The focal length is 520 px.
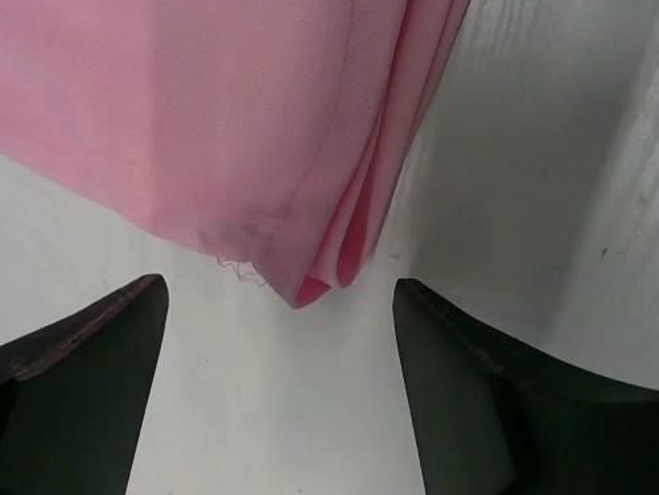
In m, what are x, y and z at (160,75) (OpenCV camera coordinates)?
(-0.053, -0.054, 0.157)

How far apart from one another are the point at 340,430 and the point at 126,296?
11.2cm

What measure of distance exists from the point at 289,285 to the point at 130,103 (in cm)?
8.2

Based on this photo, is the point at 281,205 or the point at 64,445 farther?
the point at 281,205

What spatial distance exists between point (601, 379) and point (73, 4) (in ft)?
0.574

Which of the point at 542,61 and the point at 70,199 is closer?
the point at 542,61

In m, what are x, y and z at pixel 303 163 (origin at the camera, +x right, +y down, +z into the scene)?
(-0.007, -0.023, 0.142)

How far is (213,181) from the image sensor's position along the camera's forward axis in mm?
162

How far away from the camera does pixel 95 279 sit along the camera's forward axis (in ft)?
0.726

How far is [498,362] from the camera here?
8.7 centimetres

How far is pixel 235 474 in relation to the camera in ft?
0.799

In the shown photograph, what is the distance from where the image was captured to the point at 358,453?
20.2 centimetres

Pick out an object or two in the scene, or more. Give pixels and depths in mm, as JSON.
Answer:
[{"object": "pink shirt", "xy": [145, 64], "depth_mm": 156}]

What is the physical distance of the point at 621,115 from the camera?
118mm

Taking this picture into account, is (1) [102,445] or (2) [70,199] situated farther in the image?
(2) [70,199]

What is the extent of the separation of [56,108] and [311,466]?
0.173 meters

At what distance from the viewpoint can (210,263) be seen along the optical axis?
0.189 m

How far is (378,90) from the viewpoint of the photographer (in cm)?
13.0
